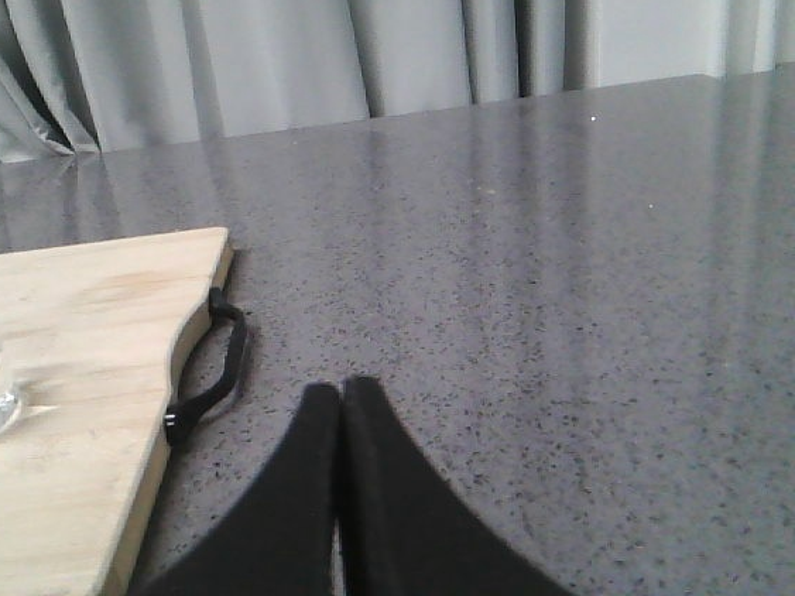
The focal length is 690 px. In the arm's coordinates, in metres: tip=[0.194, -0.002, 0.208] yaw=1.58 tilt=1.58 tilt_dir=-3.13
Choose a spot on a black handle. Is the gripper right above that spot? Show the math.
Black handle: at (184, 413)
Going straight down, the gripper lands: below the image
Error right in the image ~ -0.077 m
Error up in the image ~ 0.129 m
Image right, in the arm's axes = (cos(yaw), sin(yaw)) = (cos(1.58), sin(1.58)) = (-0.009, 1.000)
Image up, in the arm's axes = (-sin(yaw), cos(yaw)) = (-1.000, -0.009)
Move = error right * image right + error up * image up = -0.077 * (-0.009, 1.000) + 0.129 * (-1.000, -0.009) = (-0.128, -0.078) m
New position = tip + move = (0.194, -0.002) + (-0.128, -0.078) = (0.066, -0.080) m
Length of the move = sqrt((-0.128)**2 + (-0.078)**2) = 0.150 m
Lined up (within 0.02 m)? 0.150 >= 0.02, so no
